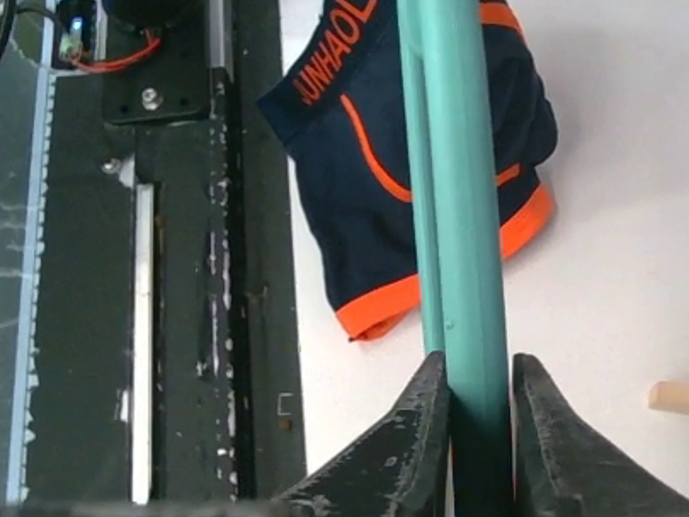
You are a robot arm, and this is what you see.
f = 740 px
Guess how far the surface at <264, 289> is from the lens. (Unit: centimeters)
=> around 49.1 cm
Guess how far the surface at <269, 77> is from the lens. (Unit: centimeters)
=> around 55.7 cm
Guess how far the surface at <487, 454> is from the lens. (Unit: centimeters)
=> around 11.4 cm
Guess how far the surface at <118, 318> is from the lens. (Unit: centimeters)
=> around 48.7 cm
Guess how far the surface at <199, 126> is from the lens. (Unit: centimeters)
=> around 53.5 cm
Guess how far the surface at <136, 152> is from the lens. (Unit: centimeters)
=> around 53.3 cm
